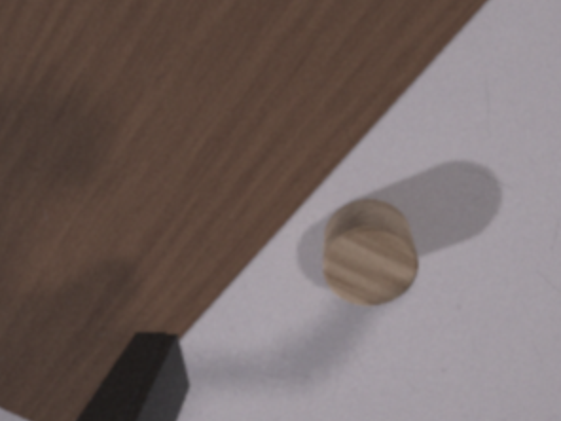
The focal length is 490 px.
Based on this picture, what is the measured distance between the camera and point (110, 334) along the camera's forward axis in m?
0.221

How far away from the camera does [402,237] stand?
0.533 feet

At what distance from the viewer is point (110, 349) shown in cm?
22.5

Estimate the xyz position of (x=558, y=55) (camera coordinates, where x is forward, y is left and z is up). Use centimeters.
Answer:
(15.4, -9.0, 5.0)

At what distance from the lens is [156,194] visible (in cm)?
18.9

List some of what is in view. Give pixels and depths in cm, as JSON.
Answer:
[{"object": "cylinder", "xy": [368, 253], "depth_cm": 16.6}]

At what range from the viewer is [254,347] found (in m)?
0.220

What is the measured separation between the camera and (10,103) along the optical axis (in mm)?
179

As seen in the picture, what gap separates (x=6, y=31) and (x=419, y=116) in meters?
0.132

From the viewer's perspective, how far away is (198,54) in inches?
6.51

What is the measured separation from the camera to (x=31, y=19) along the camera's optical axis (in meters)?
0.167

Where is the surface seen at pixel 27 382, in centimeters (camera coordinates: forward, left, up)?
(23.8, 11.5, -8.0)
